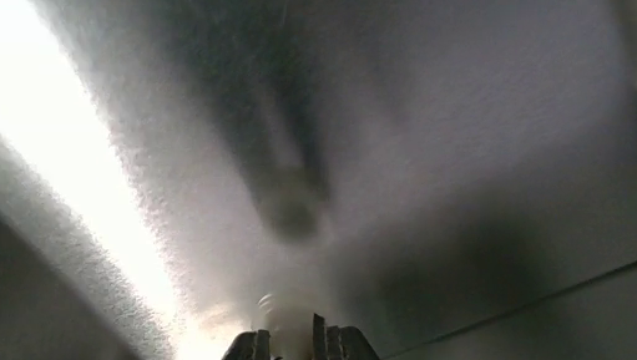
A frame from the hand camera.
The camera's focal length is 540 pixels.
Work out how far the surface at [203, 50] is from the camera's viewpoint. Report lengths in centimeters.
about 9.8cm
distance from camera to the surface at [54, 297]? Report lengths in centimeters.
about 12.6cm
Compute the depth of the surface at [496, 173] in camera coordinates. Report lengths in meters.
about 0.117m
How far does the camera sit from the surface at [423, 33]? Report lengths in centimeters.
about 10.0cm
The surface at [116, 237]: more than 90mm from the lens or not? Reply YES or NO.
YES
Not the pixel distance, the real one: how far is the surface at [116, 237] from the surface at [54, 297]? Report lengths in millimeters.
about 25mm
